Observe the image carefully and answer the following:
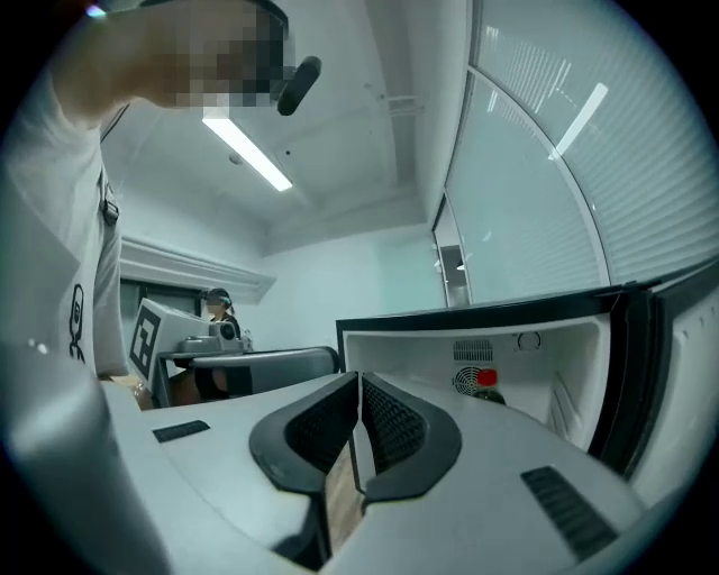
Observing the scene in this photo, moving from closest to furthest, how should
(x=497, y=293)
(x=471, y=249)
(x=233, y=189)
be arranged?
(x=497, y=293)
(x=471, y=249)
(x=233, y=189)

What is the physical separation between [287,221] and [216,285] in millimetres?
1645

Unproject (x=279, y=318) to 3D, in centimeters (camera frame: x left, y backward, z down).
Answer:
(136.5, -268.3, 52.5)

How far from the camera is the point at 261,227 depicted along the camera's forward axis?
2.912 m

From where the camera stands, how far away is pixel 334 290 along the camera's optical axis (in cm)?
247.4

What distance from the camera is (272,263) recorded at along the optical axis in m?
2.863

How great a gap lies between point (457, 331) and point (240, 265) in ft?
10.376

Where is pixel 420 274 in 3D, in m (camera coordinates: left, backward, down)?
(-0.809, -2.188, -0.170)

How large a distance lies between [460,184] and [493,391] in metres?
1.406

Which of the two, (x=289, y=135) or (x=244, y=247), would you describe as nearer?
(x=289, y=135)

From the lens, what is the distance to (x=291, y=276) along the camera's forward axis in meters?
2.709

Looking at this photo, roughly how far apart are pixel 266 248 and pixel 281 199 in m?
0.977

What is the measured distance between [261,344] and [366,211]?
290.4cm

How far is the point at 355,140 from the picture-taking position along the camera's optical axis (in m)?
1.750

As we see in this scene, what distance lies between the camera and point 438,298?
6.895 ft

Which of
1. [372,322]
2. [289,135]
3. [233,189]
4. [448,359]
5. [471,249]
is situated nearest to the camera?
[372,322]

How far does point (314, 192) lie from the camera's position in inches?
102.35

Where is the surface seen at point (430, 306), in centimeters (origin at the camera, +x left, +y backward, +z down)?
(-92.4, -211.6, 24.5)

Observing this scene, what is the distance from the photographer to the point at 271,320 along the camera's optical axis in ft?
8.918

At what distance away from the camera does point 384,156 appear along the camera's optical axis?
188.2 centimetres

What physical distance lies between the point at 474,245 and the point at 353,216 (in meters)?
1.938

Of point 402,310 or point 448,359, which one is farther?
point 402,310
